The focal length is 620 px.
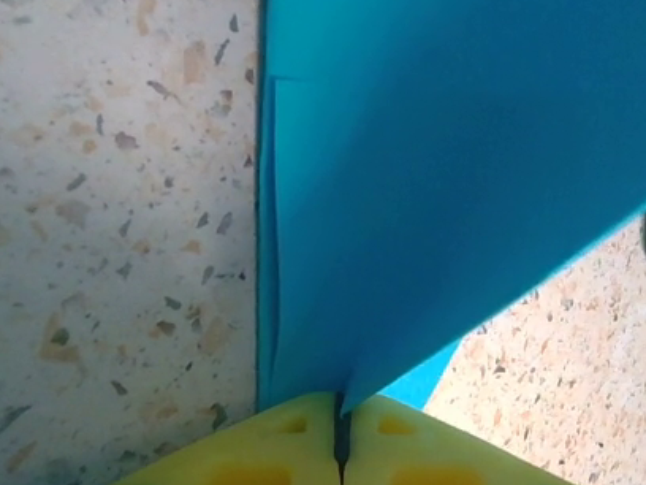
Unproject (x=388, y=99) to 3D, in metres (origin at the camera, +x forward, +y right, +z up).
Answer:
(0.084, 0.009, 0.020)

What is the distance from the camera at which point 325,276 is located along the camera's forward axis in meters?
0.09

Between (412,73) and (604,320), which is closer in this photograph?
(412,73)

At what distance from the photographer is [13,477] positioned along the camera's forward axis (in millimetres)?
70

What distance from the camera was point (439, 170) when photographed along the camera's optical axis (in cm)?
8.1

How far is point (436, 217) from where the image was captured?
82mm

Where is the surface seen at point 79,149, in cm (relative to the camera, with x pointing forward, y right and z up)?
(6.9, -2.7, 1.0)

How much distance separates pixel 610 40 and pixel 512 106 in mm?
13

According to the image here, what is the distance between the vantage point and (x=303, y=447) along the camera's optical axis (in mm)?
74

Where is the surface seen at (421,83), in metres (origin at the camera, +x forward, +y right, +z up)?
(0.082, 0.013, 0.022)

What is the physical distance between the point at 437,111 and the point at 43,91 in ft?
0.16

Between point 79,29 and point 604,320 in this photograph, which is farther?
point 604,320

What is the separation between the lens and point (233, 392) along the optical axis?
3.47 inches

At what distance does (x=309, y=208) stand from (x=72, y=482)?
4.5 cm

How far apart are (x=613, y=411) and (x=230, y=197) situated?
0.465 feet

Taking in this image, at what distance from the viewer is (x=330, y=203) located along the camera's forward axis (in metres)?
0.09

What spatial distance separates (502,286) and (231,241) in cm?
3.6

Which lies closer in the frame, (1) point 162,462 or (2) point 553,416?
(1) point 162,462

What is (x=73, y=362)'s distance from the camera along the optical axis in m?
0.07

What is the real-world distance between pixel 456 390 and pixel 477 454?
5.2 centimetres

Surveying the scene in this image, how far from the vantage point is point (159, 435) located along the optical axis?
81mm
